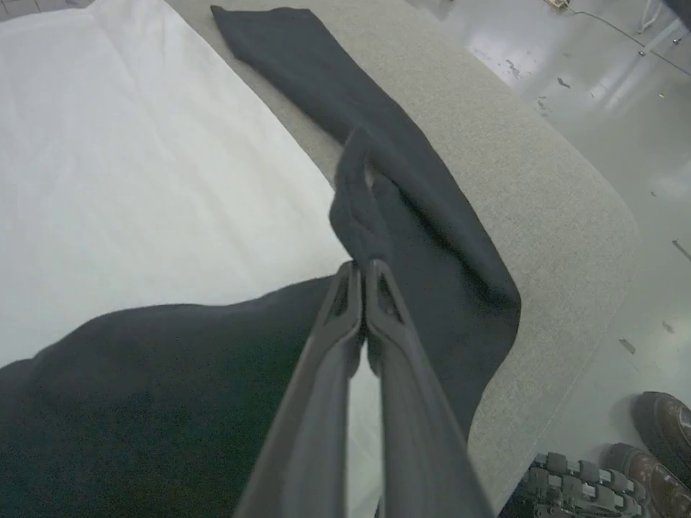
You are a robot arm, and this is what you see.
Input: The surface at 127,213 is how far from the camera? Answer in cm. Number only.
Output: 20.1
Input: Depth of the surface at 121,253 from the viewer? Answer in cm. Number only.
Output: 18.9
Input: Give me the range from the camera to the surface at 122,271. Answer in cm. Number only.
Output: 18.5
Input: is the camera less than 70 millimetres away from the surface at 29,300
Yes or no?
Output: No.
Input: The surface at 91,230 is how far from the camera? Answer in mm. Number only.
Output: 189
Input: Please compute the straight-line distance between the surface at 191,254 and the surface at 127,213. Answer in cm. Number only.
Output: 4.4
